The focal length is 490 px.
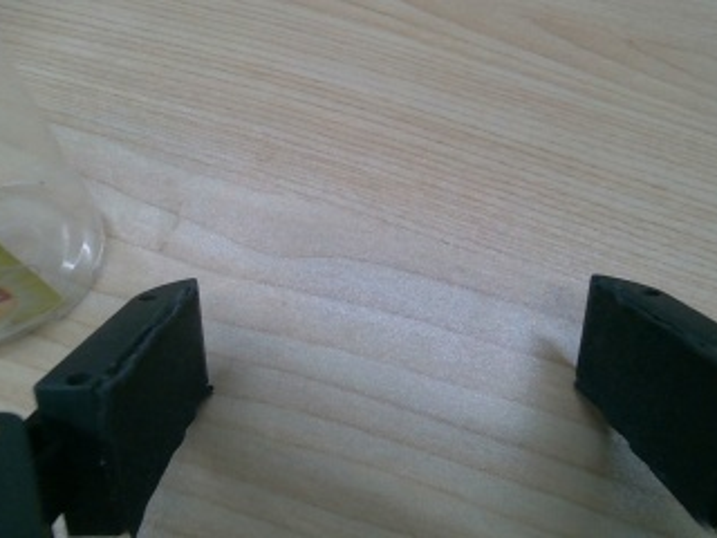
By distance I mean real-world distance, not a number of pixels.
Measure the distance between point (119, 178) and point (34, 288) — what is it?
0.042 metres

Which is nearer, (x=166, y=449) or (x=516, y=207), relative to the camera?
(x=166, y=449)

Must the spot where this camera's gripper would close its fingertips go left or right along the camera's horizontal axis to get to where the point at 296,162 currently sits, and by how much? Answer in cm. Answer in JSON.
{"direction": "left", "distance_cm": 2.4}

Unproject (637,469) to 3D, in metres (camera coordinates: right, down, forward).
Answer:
(0.054, 0.039, 0.095)

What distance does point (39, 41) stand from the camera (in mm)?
155

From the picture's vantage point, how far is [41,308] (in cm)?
10.2

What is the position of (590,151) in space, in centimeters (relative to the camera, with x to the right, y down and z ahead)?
(6.4, -3.3, 13.5)

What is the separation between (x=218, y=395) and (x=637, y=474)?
85mm

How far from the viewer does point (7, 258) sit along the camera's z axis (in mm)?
89

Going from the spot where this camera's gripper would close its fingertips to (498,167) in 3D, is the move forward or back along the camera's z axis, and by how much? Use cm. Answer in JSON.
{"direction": "forward", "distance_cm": 1.9}

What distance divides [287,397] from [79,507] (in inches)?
1.78

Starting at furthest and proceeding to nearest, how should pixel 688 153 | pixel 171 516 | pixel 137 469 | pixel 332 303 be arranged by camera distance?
pixel 688 153, pixel 332 303, pixel 171 516, pixel 137 469

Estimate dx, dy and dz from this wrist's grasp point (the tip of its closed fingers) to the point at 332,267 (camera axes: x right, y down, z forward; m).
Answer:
(-0.013, -0.007, 0.003)

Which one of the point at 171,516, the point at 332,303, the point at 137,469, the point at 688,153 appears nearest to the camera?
the point at 137,469

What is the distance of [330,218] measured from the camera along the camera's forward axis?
0.403 ft

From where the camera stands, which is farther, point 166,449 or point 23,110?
point 23,110

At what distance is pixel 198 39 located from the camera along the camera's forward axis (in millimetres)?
156

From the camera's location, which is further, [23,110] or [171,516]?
[23,110]

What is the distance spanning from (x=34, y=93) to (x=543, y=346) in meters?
0.158

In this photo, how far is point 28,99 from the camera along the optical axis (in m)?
0.142

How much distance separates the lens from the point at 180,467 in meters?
0.094

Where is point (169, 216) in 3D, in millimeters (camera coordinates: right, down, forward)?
(-48, -13, 122)

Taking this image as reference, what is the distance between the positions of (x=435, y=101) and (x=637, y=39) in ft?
0.244

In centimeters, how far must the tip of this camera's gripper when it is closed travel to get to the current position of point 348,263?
1.3

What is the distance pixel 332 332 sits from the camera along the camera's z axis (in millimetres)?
108

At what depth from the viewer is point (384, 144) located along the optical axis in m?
0.135

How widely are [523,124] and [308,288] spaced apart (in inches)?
3.11
